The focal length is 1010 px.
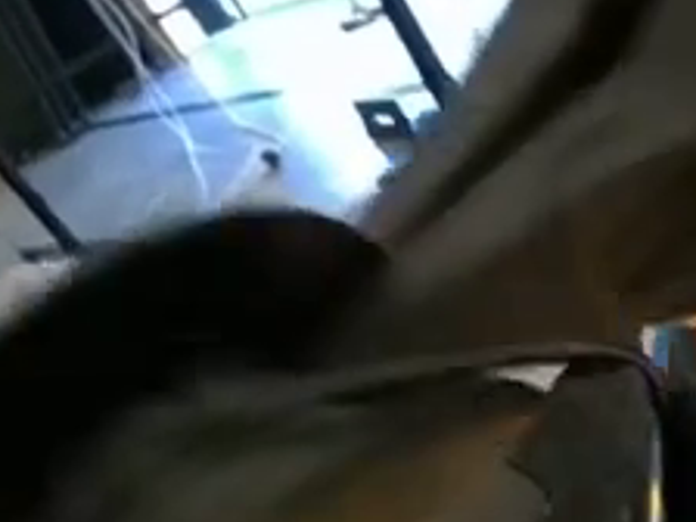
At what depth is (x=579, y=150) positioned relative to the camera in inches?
4.88

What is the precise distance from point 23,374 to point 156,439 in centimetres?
1.6

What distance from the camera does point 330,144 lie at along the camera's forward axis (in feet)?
11.007

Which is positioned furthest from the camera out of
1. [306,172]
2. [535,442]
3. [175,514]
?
[306,172]

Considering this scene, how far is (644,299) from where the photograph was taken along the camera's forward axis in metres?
0.137

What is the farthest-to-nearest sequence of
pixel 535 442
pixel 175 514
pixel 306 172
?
pixel 306 172 > pixel 175 514 > pixel 535 442

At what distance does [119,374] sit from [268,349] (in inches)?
0.70

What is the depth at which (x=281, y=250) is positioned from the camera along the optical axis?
12.7 centimetres

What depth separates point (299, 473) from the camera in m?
0.118

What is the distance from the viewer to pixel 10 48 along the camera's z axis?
170.97 inches

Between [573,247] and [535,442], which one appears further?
[573,247]

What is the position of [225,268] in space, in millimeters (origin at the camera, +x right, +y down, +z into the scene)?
(-14, 1, 123)

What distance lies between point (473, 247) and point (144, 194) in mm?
3758

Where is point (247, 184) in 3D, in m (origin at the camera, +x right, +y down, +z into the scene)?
(-0.315, -0.252, 3.418)

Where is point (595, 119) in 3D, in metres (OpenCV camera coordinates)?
(0.031, -0.018, 0.125)

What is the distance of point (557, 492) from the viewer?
67 mm

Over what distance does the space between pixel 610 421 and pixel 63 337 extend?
6.4cm

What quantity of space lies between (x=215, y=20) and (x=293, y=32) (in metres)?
0.456

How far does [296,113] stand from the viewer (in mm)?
3749

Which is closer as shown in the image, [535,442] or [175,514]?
[535,442]

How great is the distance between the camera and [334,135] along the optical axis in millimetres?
3394

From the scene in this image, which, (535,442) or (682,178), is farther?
(682,178)

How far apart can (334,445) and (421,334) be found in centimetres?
1.8
